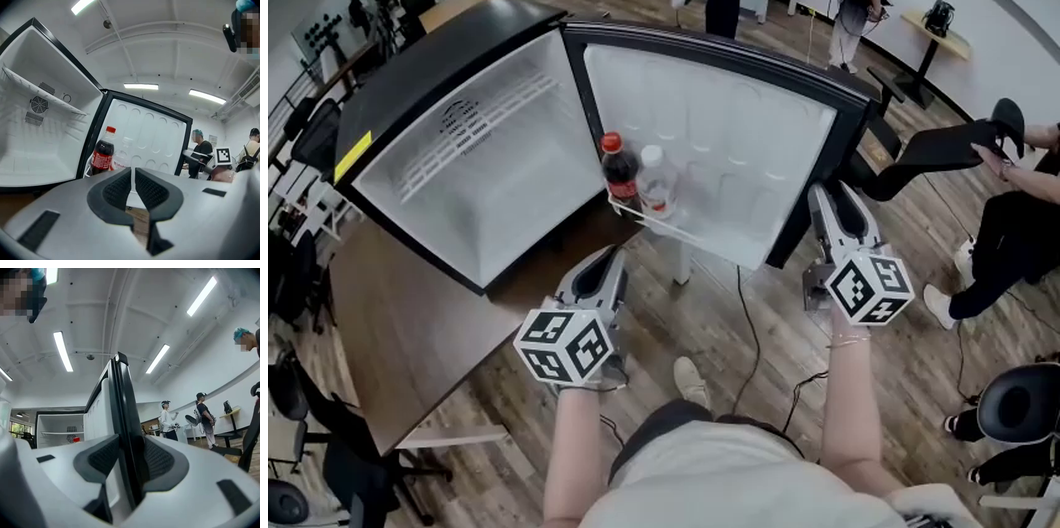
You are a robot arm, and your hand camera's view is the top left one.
> Which has more distance from the camera: the spot at (87, 153) or the spot at (120, 78)?
a: the spot at (87, 153)
b: the spot at (120, 78)
b
> Please identify which of the spot at (151, 63) and the spot at (166, 160) is nearest the camera.
a: the spot at (166, 160)
b: the spot at (151, 63)
a
> Find the depth of the spot at (97, 156).
a: 654 millimeters
b: 1145 millimeters
c: 213 millimeters
d: 373 millimeters
c
> what is distance of the spot at (92, 122) to the camera
a: 55 millimeters
b: 172 millimeters
c: 97 millimeters
d: 305 millimeters
d
> Tell me how far into the scene the spot at (93, 119) sits, measured from the camera.
a: 659 millimeters
b: 307 millimeters
b
> Distance of the spot at (93, 119) relative to the spot at (166, 160)?
a: 628 millimeters
b: 351 millimeters
b
